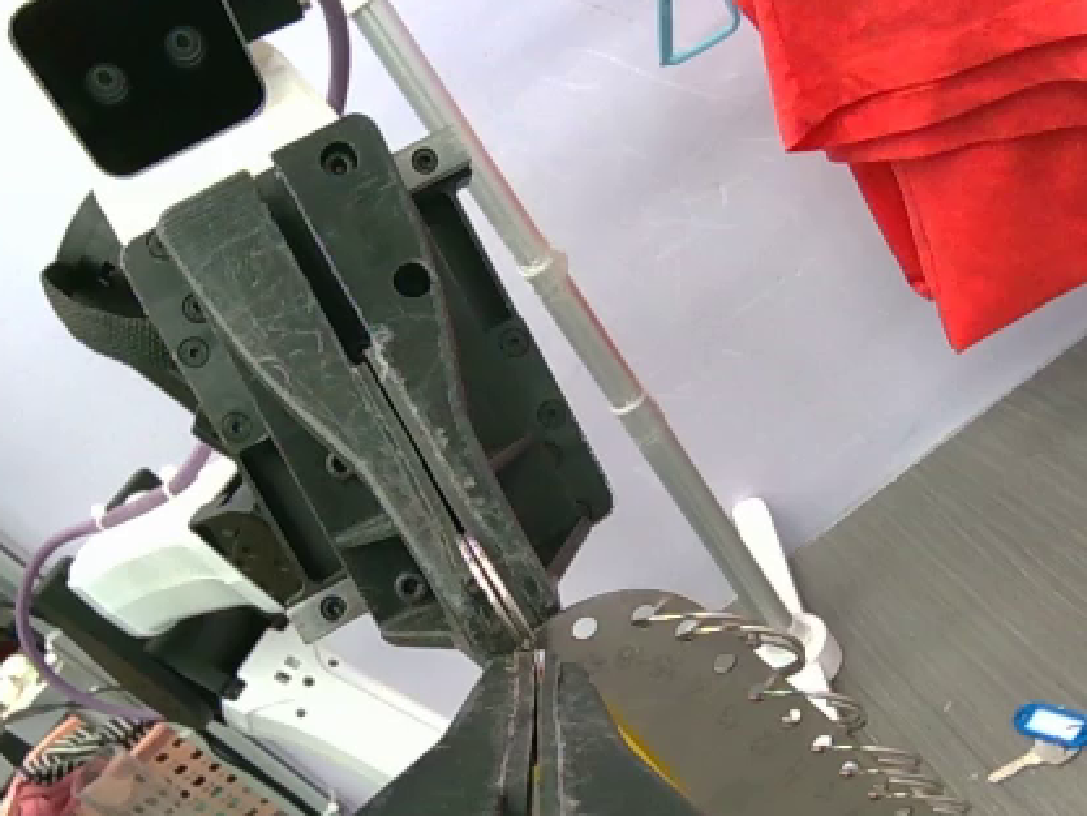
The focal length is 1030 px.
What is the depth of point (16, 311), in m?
0.677
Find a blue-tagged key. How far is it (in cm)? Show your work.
Position in the image: (1054, 731)
Edge pixels: (1028, 704), (1045, 764)
Size in pixels = √((1045 - 1028)² + (764 - 704)²) = 62 px
Physical size ≈ 3.6 cm
Distance from the camera = focal length × physical size / size in pixels = 1030 × 3.6 / 62 = 59.8 cm
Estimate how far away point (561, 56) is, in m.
0.688
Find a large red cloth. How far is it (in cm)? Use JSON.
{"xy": [1062, 105], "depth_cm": 53.3}
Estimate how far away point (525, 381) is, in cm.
22.7
